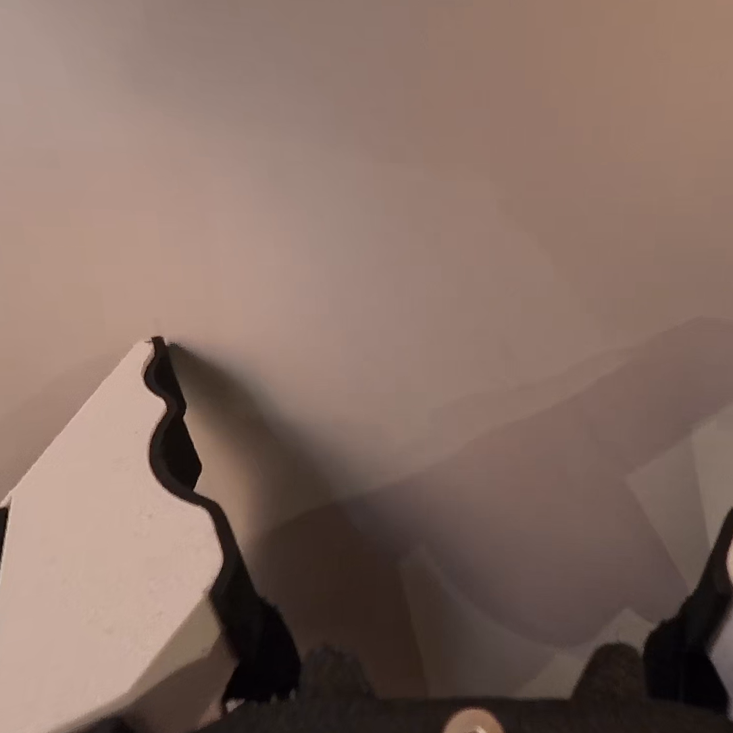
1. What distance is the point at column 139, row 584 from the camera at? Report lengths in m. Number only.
0.074
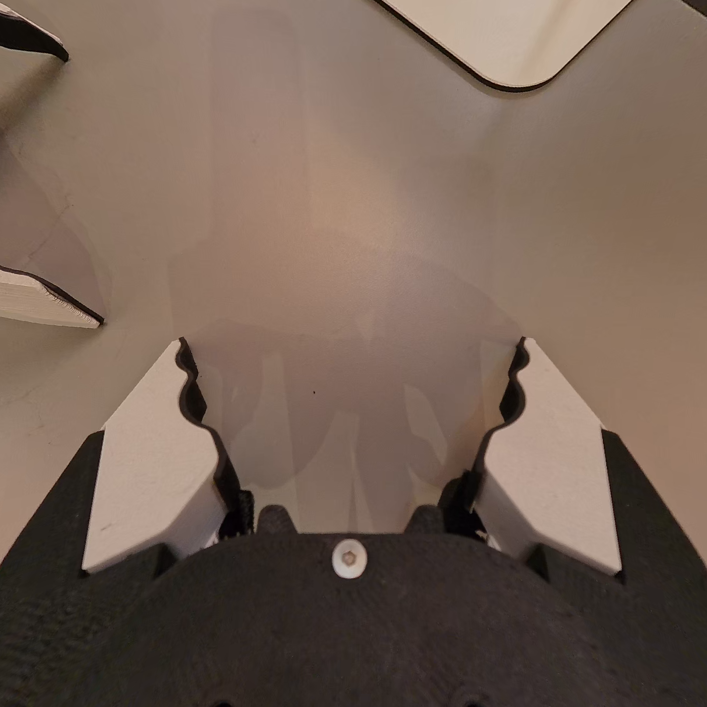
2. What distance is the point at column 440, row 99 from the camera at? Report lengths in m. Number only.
0.159
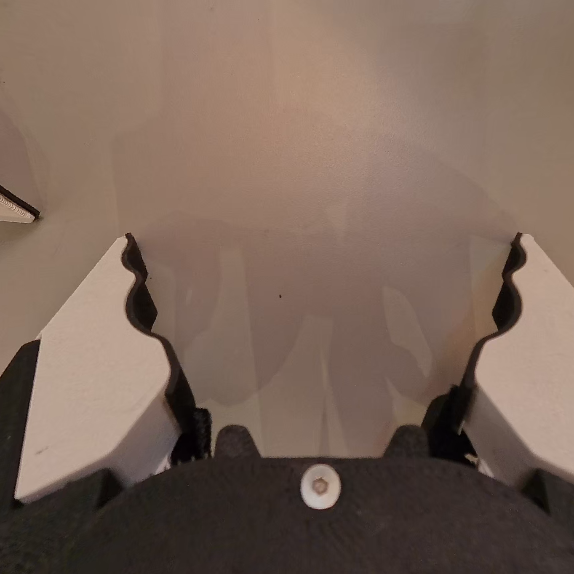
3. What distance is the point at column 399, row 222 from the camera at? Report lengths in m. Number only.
0.131
